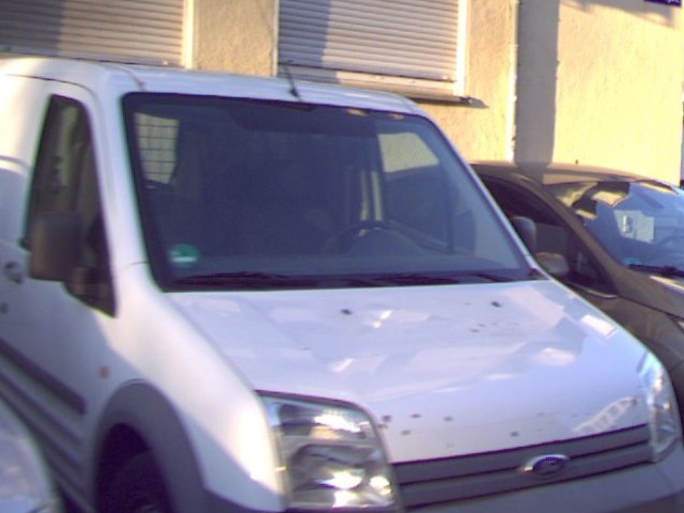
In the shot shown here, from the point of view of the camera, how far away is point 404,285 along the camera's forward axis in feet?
11.7

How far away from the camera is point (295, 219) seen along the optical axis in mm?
5092

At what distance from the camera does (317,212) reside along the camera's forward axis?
16.9 feet

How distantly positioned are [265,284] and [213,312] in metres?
0.25

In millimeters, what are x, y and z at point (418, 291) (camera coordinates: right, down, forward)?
(262, 108, 3540)

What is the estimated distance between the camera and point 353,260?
12.5ft

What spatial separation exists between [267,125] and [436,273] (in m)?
0.87

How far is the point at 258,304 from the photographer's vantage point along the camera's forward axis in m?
3.23

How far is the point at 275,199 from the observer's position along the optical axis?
196 inches

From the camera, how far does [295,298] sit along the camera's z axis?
332cm

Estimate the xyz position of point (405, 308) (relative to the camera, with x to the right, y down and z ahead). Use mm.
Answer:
(211, 154, 3365)

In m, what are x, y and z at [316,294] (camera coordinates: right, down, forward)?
(-0.06, 0.11, 3.37)

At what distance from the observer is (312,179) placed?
5.15 m

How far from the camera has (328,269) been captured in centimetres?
365
